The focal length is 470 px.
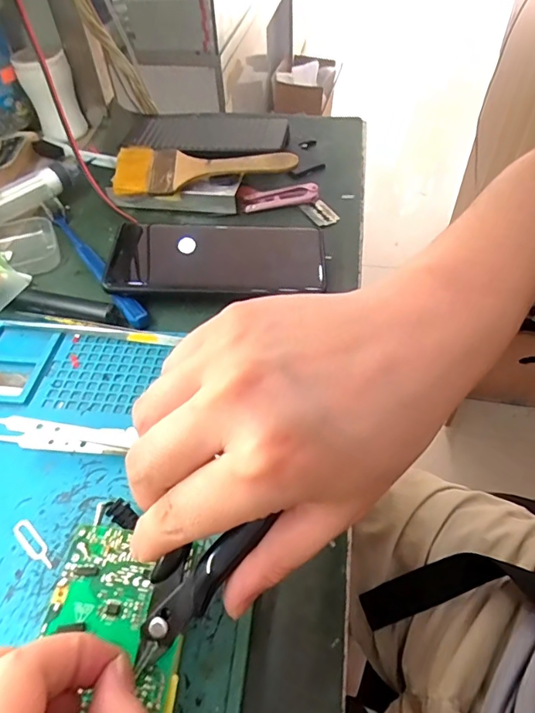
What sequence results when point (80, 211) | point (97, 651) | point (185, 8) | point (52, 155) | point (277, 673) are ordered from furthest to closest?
point (185, 8)
point (52, 155)
point (80, 211)
point (277, 673)
point (97, 651)

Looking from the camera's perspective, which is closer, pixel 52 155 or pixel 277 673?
pixel 277 673

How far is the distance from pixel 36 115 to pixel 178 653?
557 millimetres

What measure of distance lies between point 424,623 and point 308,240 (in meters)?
0.352

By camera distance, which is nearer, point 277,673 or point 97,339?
point 277,673

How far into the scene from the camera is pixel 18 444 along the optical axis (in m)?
0.282

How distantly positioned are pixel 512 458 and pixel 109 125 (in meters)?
1.058

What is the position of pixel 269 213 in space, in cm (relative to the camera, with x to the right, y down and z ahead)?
(0.2, -12.9, 42.3)

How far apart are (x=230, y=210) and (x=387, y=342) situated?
0.982 ft

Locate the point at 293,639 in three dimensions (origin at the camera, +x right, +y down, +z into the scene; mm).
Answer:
(12, 128, 213)

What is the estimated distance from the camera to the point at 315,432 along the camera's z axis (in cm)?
14.2

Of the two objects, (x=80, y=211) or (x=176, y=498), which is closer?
(x=176, y=498)

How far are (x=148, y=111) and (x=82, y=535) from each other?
1.721ft

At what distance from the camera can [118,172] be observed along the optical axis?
0.422 metres

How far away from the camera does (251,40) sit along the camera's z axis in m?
1.996

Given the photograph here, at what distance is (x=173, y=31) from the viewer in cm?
102.0

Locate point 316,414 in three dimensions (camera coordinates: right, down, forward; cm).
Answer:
(1.5, 1.8, 14.4)

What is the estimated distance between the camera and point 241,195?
44.0 cm

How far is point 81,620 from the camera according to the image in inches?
7.62

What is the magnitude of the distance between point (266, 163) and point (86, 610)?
366 millimetres

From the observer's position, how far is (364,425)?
0.149 metres

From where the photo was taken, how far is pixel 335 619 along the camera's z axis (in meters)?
0.218

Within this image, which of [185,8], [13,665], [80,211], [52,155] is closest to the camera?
[13,665]
